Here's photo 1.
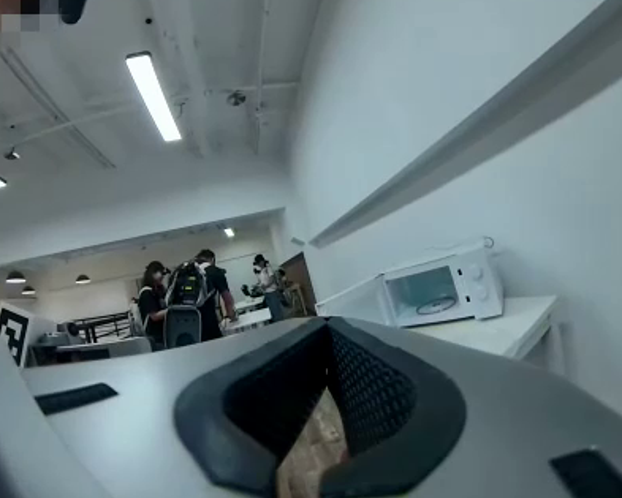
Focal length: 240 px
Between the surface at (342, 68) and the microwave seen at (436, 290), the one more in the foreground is the microwave seen at (436, 290).
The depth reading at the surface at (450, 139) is 0.88 m.
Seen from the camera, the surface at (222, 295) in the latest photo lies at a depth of 2.48 m.
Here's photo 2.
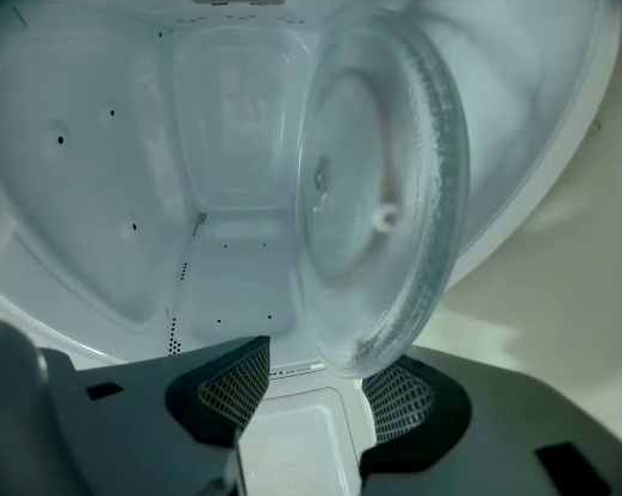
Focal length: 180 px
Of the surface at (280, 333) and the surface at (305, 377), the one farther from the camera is the surface at (280, 333).
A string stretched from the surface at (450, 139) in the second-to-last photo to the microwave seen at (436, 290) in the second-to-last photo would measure 0.72 m.
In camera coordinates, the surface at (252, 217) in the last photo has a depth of 0.32 m.
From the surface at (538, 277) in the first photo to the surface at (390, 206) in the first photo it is 1.05 m.
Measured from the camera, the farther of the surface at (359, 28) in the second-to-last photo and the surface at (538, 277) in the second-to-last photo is the surface at (359, 28) in the second-to-last photo.
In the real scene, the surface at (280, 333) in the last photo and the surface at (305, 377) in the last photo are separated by 0.06 m, point to point.
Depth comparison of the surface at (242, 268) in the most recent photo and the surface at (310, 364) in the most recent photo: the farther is the surface at (242, 268) in the most recent photo.
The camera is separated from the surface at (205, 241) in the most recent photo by 0.28 m.
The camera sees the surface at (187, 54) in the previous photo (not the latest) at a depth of 1.65 m.
